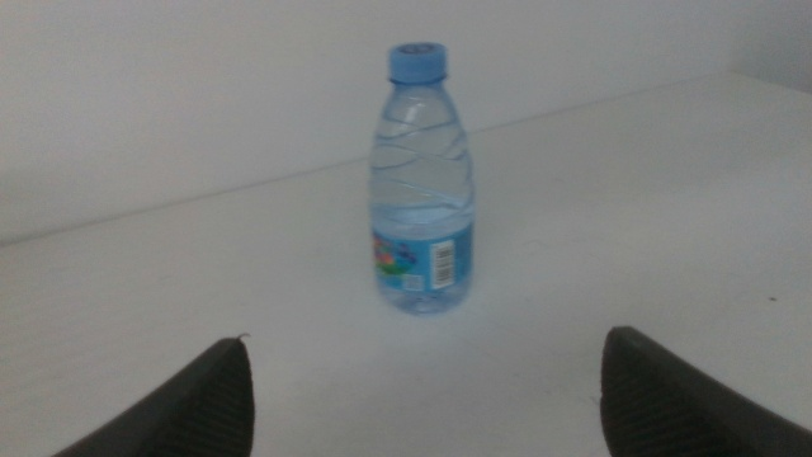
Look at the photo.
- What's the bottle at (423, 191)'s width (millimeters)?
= 59
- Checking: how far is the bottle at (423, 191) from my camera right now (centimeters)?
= 32.1
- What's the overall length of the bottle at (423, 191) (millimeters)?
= 162
